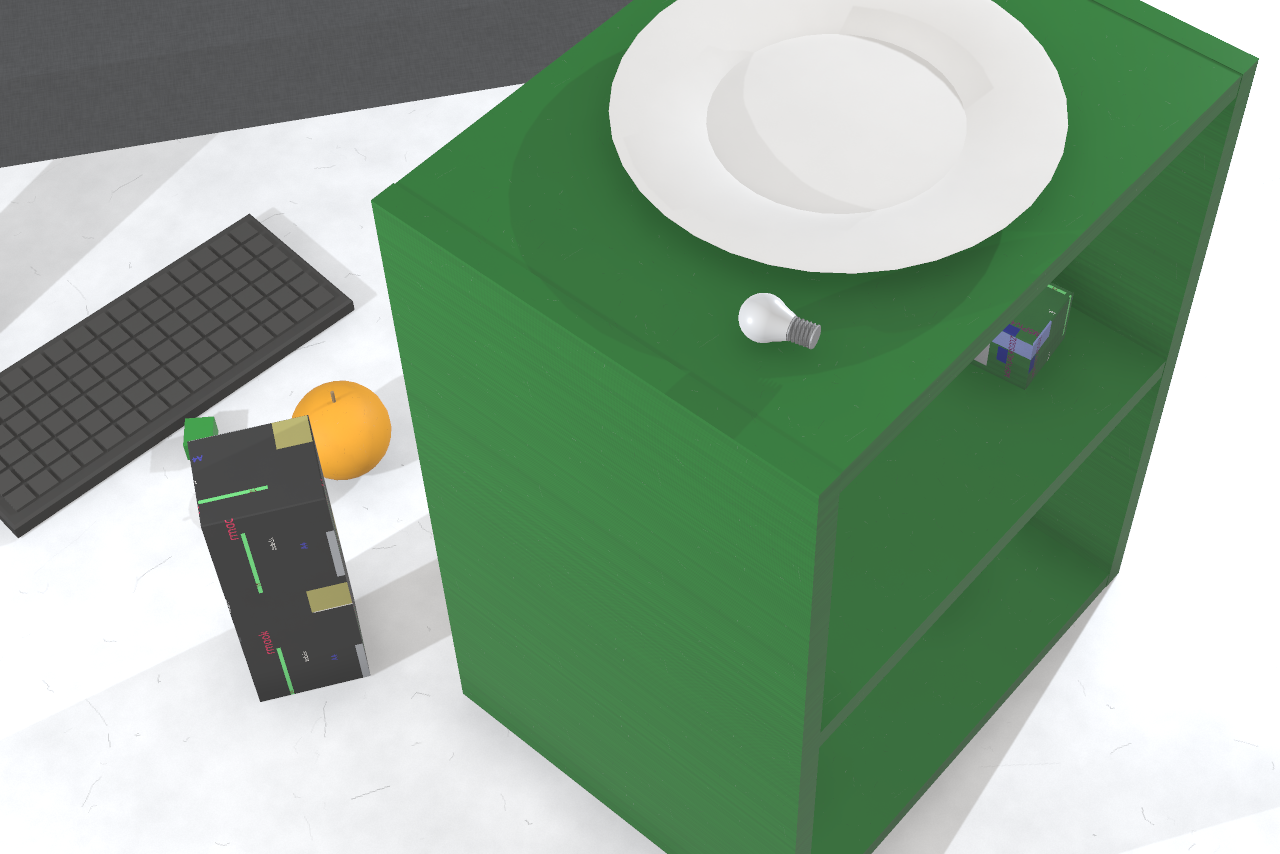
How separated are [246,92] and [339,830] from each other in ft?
5.043

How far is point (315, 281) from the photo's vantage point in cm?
156.1

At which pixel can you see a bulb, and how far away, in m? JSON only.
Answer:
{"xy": [775, 322], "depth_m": 0.913}

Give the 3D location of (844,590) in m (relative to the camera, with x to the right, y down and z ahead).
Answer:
(0.110, 0.088, 1.111)

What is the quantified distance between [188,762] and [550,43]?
5.042ft

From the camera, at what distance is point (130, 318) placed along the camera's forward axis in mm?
1543

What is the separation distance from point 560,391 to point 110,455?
0.594m

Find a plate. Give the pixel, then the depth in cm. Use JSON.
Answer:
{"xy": [839, 126], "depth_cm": 100.9}

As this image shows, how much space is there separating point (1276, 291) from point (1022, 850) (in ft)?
1.698

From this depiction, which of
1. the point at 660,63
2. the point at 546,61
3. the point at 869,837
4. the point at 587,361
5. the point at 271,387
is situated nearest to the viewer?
the point at 587,361

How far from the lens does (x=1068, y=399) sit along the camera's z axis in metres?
1.188

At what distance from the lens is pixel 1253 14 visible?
1742 mm

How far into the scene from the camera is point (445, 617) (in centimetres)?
139.0

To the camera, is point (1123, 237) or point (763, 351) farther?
point (1123, 237)

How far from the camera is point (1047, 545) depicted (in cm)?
139.4

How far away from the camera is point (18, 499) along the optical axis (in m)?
1.441

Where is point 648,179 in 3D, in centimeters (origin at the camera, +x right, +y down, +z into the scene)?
(0.4, -11.7, 97.6)

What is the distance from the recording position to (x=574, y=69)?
1046 mm

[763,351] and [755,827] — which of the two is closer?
[763,351]
